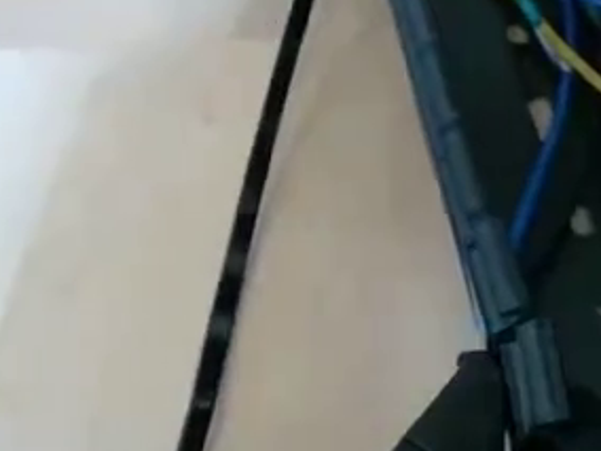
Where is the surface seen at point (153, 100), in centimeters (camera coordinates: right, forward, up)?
(-3.4, 17.6, 2.9)

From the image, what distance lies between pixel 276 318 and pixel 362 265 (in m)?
0.021

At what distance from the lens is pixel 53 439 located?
14.7 centimetres

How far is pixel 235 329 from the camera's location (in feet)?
0.477

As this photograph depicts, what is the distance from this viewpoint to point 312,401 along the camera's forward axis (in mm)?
135

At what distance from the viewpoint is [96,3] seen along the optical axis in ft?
0.635

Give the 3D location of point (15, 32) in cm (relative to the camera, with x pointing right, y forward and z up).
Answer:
(-7.1, 19.7, 4.9)

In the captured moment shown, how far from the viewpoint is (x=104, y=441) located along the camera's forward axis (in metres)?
0.144

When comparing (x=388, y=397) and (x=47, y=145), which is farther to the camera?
(x=47, y=145)

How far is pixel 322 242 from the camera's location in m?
0.148

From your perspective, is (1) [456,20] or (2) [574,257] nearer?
(2) [574,257]

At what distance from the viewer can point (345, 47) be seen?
167 millimetres

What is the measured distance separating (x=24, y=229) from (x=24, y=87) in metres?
0.039

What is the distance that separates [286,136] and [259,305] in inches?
1.58

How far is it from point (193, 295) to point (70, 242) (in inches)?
1.30

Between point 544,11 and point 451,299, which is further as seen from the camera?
point 544,11

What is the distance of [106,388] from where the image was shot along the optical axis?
14.8 centimetres

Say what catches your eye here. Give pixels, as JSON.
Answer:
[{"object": "duct wall", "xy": [462, 193]}]
